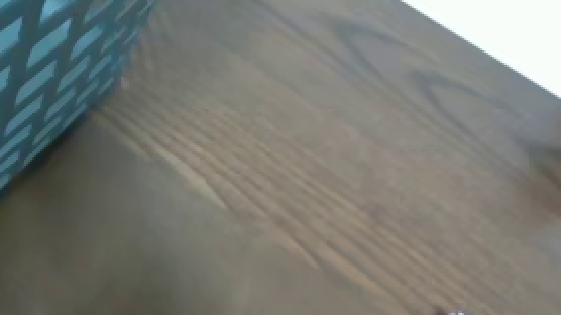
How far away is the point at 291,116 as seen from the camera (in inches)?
20.25

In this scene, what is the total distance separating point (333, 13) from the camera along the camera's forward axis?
0.617 meters

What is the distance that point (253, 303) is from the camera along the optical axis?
40.1 cm

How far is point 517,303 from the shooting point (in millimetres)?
499

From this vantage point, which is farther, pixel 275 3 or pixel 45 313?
pixel 275 3

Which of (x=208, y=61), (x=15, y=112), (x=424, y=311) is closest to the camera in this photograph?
(x=15, y=112)

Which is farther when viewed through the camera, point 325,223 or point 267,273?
point 325,223

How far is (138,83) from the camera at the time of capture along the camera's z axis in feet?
1.529

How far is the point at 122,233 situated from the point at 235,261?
0.243 ft

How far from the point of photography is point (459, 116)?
60.3 cm

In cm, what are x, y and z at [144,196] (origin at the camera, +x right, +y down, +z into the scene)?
(-8.7, 2.5, 41.0)

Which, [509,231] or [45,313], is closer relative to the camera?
[45,313]

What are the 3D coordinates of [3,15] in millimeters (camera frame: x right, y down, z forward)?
(-85, -44, 193)

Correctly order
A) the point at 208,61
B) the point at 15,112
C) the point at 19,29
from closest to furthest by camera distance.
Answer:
the point at 19,29 → the point at 15,112 → the point at 208,61

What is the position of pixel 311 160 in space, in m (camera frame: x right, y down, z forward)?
(0.020, 0.003, 0.496)

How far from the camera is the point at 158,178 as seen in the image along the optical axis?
16.69 inches

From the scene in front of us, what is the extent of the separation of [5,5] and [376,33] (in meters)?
0.468

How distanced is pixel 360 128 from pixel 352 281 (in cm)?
14.2

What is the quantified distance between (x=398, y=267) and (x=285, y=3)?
0.257 metres

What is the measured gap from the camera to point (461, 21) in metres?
0.670

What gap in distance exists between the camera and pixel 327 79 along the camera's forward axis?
0.560m

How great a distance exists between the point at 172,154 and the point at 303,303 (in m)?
0.130

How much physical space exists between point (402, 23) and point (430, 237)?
0.775ft
